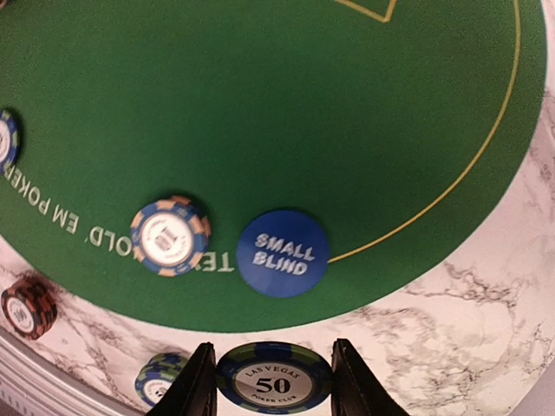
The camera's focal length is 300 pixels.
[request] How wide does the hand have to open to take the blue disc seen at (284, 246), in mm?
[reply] Around 48 millimetres
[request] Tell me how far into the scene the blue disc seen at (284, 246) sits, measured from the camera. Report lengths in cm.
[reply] Around 15.2 centimetres
